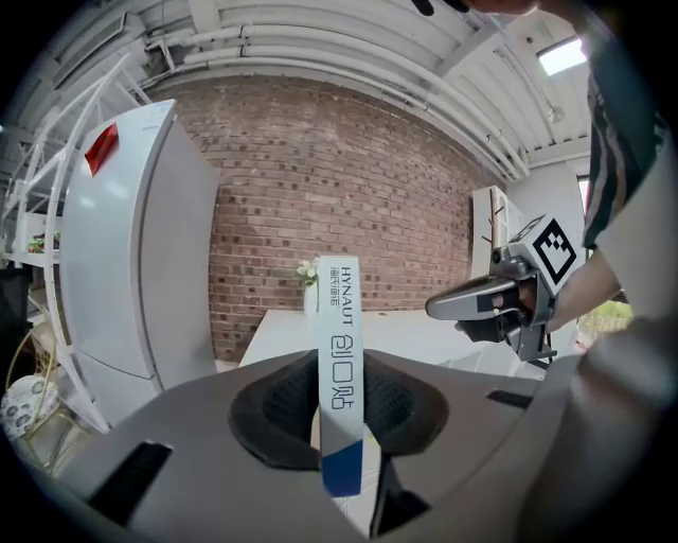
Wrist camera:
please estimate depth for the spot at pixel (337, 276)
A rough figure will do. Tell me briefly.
Looks like 95mm.

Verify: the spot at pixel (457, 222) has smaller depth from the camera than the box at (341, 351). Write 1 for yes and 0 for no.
0

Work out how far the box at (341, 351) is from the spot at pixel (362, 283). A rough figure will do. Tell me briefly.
1008mm

